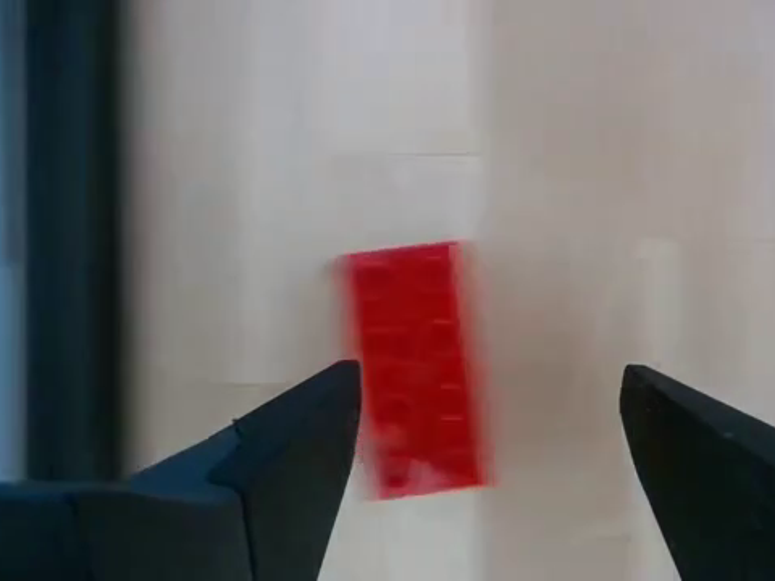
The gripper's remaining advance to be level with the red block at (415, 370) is 2.0 centimetres.
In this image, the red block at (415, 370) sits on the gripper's left.
